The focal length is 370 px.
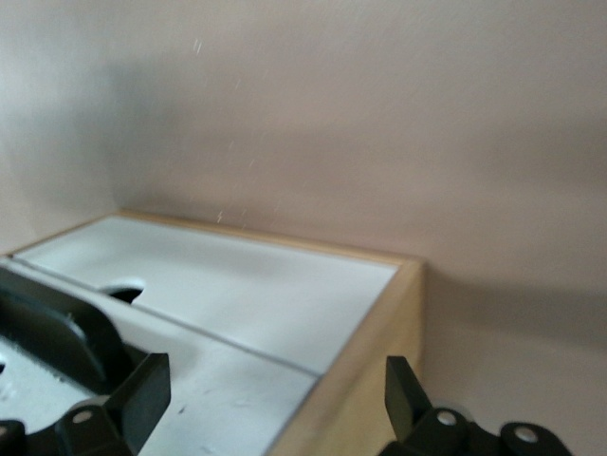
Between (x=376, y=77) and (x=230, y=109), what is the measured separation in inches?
4.45

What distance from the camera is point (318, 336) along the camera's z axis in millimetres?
174

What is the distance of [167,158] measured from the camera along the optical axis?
0.327m

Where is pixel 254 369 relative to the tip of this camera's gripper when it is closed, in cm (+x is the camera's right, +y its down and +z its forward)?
(-1.2, 0.1, -0.4)

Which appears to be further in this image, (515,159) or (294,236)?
(294,236)

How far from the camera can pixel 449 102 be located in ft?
0.626

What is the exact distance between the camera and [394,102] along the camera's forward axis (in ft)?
0.674

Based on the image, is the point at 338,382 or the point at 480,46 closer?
the point at 338,382

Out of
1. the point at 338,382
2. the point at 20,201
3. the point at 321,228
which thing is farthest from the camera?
the point at 20,201

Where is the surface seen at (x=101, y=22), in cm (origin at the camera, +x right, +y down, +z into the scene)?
(-17.0, -17.2, 30.2)

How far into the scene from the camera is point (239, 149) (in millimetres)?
278

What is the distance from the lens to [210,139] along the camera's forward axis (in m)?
0.290

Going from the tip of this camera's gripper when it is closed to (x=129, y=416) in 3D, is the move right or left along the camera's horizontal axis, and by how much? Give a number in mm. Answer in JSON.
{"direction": "left", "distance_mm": 46}

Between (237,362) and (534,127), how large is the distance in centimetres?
17.8

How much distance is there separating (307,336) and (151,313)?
0.308ft

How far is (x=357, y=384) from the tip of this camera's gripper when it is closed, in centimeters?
3.4

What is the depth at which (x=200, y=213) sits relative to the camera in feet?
1.089

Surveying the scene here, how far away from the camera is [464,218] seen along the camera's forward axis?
210 mm

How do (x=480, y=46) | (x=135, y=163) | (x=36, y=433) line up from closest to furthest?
(x=36, y=433) < (x=480, y=46) < (x=135, y=163)

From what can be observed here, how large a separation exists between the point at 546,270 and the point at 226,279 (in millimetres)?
186

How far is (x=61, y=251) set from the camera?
302 millimetres

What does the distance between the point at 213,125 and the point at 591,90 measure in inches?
9.13

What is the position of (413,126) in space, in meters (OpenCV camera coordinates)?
(0.060, -0.057, 0.205)

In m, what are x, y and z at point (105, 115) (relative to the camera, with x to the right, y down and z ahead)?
(-0.192, -0.109, 0.349)

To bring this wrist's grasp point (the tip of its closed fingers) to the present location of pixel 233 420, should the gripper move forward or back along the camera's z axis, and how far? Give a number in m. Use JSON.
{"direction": "back", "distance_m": 0.028}

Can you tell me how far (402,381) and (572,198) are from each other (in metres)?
0.131

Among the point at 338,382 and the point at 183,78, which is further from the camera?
the point at 183,78
